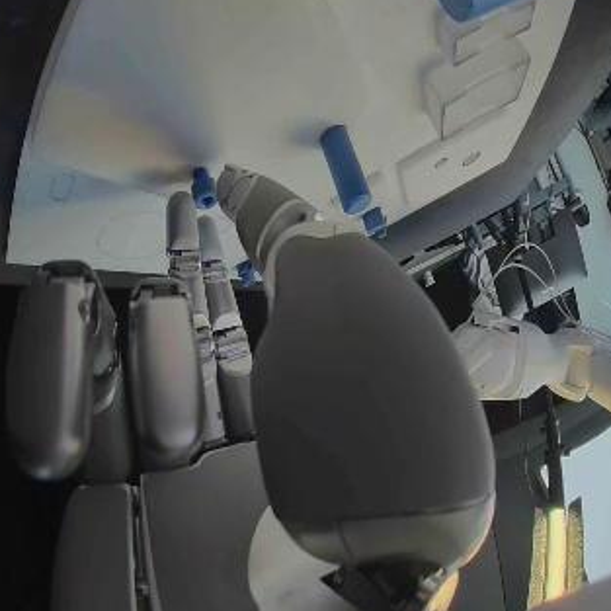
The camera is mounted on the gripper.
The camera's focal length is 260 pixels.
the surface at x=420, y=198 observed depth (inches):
11.7
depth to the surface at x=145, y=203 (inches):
5.4
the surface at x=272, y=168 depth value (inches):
5.9
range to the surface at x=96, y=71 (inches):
2.2
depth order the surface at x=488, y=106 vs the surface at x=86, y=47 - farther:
surface at x=488, y=106
